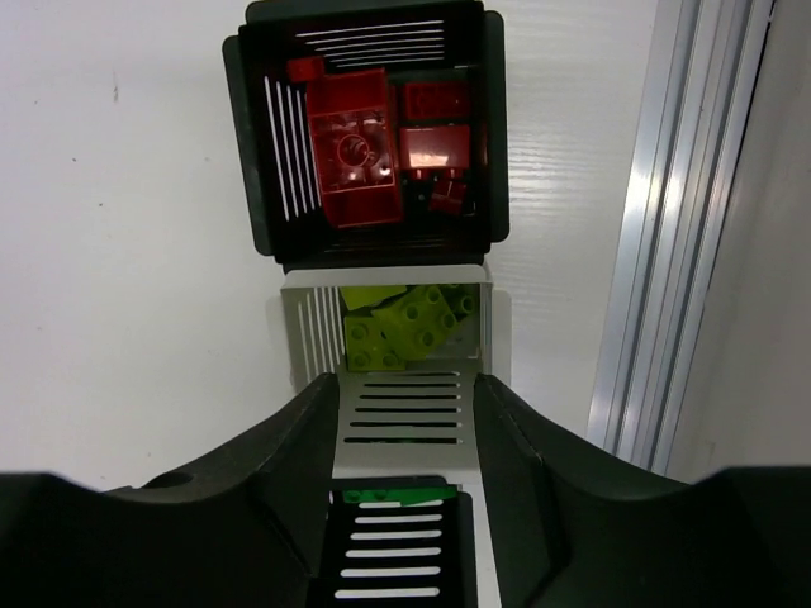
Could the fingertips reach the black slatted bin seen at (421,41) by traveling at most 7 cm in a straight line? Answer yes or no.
no
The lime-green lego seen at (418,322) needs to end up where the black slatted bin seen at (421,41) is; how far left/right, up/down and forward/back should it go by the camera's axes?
0.0 cm right / 10.5 cm up / 6.7 cm back
